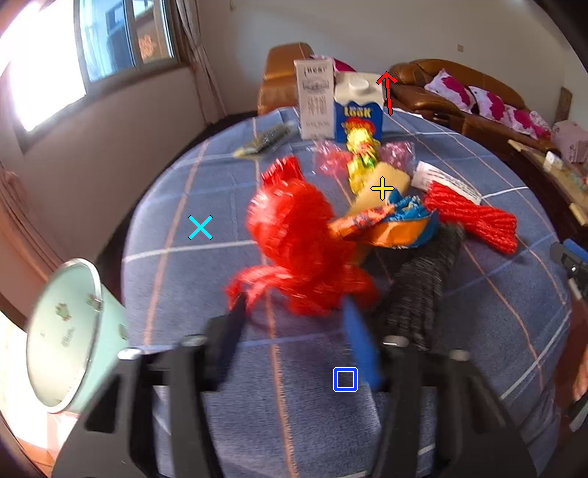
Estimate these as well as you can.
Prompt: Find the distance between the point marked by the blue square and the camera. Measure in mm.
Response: about 105 mm

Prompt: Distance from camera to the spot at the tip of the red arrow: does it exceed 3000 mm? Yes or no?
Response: no

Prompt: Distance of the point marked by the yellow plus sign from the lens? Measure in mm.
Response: about 160 mm

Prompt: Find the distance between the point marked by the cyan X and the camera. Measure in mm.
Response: about 206 mm

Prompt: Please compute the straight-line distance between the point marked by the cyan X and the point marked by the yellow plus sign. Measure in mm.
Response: about 167 mm

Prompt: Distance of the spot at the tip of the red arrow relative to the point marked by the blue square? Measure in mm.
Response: about 2770 mm

